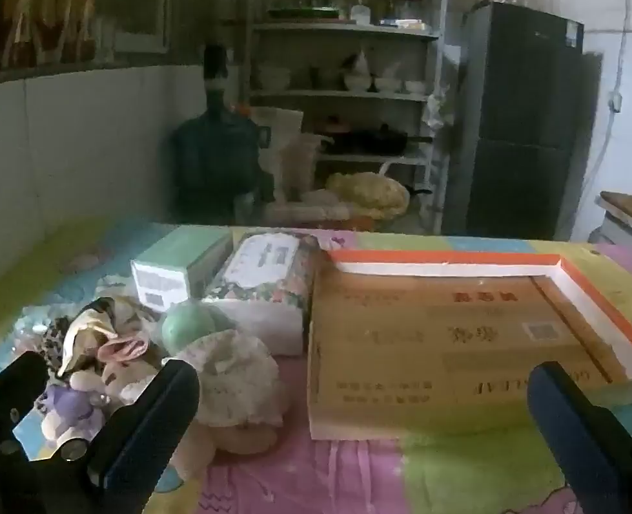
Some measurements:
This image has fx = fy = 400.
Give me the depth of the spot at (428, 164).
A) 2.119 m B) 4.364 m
A)
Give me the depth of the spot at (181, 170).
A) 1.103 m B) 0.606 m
A)
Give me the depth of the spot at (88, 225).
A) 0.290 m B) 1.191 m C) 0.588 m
C)
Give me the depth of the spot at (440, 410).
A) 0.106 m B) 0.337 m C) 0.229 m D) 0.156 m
C)
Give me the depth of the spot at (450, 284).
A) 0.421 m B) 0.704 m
A)
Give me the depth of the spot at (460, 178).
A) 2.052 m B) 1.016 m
A)
